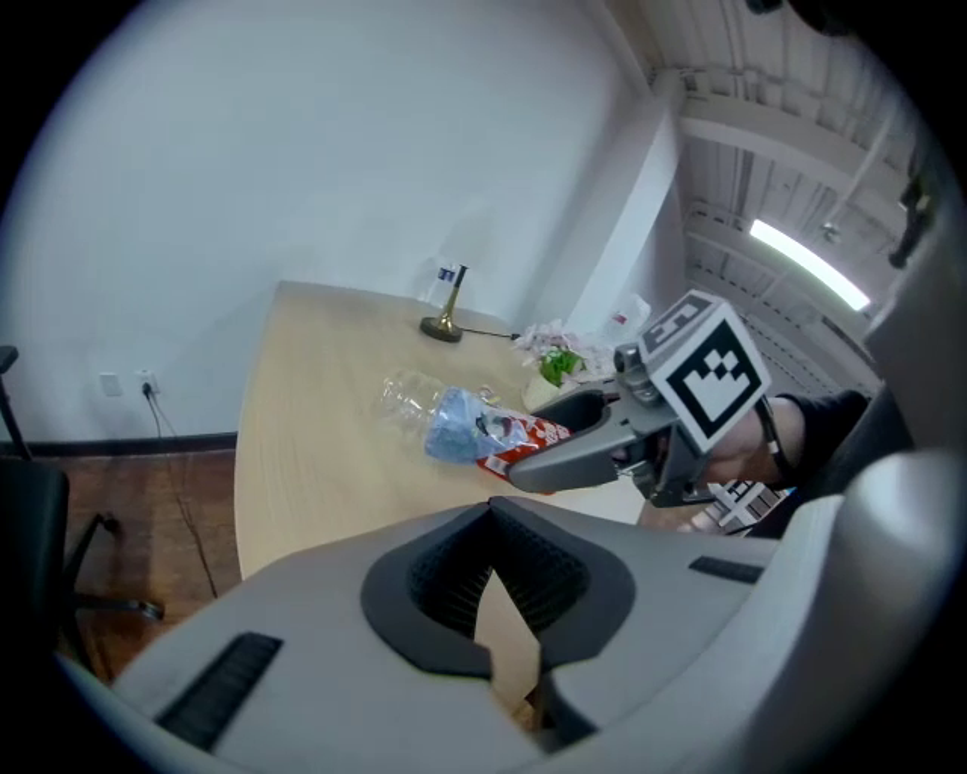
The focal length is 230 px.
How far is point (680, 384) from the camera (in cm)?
10.0
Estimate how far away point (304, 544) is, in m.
0.130
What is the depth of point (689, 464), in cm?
11.5
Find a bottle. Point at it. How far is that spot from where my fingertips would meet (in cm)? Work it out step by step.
Where the fingertips would meet: pixel (502, 485), depth ≈ 11.0 cm
Bottle: pixel (458, 428), depth ≈ 15.9 cm
Ahead = object depth - fingertip depth = 15.9 - 11.0 = 4.9 cm
Right of the fingertips ≈ -2.8 cm
Down from the fingertips ≈ -1.9 cm
Distance = sqrt(ahead^2 + right^2 + down^2) = sqrt(4.9^2 + (-2.8)^2 + (-1.9)^2) = 6.0 cm
